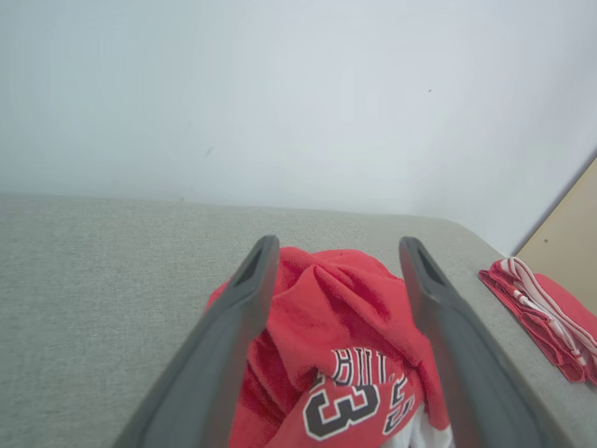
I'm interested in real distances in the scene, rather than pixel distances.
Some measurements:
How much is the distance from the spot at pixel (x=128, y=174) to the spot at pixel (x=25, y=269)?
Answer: About 29 centimeters.
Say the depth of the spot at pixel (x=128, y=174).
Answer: It's 47 centimeters away.
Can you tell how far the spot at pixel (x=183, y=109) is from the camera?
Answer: Looks like 45 centimeters.
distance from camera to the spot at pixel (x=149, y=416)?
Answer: It's about 6 centimeters away.
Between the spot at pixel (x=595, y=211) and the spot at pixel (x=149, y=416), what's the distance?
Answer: It's about 131 centimeters.
